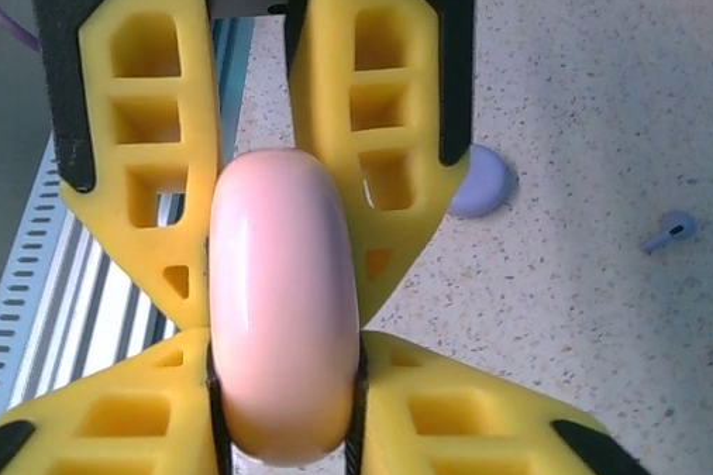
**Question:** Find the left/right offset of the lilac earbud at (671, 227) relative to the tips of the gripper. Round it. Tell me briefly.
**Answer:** Close to 22cm right.

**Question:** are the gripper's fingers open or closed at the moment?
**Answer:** they're closed around an object.

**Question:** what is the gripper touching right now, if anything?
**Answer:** it's holding a smooth, glossy pale pink object with rounded ends.

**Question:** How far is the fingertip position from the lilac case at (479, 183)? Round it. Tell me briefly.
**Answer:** 28cm from the fingertips.

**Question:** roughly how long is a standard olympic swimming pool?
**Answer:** 50 metres

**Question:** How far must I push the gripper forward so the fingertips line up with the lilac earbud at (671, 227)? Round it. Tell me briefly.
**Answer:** 19cm along the approach axis.

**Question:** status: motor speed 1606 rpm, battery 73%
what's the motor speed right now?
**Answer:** the motor speed is 1606 rpm.

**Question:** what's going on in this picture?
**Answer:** yellow gripper fingers are around a smooth, shiny pink rounded object above a speckled surface, with a small lilac rounded item and an earbud off to the right.

